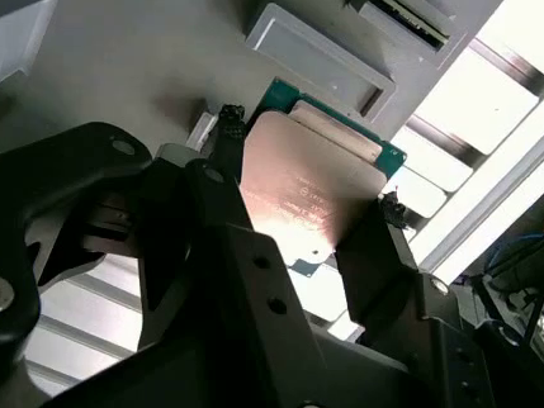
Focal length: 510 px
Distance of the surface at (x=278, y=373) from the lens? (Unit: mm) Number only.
66
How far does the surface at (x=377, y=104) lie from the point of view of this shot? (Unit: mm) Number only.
194
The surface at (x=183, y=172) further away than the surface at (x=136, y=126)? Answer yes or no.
no
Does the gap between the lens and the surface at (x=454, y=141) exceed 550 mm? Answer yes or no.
no
